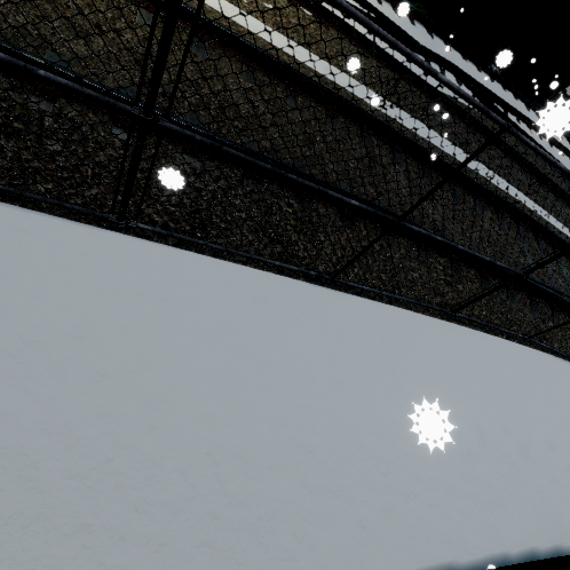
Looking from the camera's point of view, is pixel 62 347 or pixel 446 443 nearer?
pixel 62 347

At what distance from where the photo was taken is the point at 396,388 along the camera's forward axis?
3.73 m

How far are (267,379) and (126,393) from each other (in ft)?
3.60

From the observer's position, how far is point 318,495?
2744 mm

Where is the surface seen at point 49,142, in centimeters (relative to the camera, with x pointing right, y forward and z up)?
(-185, 306, 110)

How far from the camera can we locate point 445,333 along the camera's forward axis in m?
4.69

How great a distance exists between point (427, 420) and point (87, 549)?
2060 mm

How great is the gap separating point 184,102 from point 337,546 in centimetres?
450

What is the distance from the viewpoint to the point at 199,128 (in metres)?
3.68

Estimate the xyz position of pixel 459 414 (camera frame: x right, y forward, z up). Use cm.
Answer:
(200, 400, -150)

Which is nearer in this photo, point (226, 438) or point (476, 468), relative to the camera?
point (226, 438)

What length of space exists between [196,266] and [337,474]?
2143 mm

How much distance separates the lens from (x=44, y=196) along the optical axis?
2874mm

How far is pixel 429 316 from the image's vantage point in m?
4.68

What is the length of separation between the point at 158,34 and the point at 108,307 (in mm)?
3507

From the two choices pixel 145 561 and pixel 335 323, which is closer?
pixel 145 561

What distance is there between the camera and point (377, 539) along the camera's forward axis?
290 cm

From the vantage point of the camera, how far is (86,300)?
2.66 m

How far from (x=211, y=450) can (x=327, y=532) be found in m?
1.17

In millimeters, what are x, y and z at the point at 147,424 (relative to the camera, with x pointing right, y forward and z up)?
(-925, 2418, -947)

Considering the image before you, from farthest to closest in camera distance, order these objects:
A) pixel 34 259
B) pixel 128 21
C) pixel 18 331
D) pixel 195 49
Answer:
1. pixel 195 49
2. pixel 128 21
3. pixel 34 259
4. pixel 18 331

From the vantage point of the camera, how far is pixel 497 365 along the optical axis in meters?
4.94

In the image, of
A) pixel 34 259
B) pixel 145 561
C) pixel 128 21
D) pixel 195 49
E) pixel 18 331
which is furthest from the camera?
pixel 195 49
